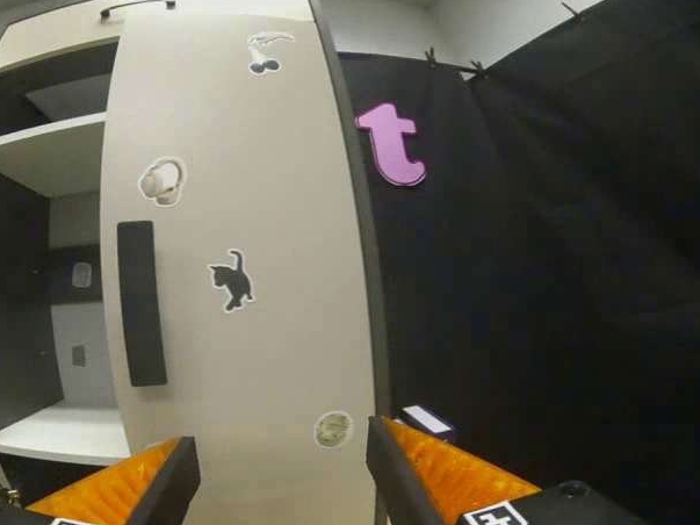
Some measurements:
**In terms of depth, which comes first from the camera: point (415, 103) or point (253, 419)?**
Point (253, 419).

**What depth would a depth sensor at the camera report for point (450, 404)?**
Around 0.954m.

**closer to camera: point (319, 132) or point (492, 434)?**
Point (319, 132).

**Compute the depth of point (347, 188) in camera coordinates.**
Around 0.383m.

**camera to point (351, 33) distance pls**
Around 1.574m.

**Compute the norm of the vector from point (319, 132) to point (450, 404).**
Around 0.898m.

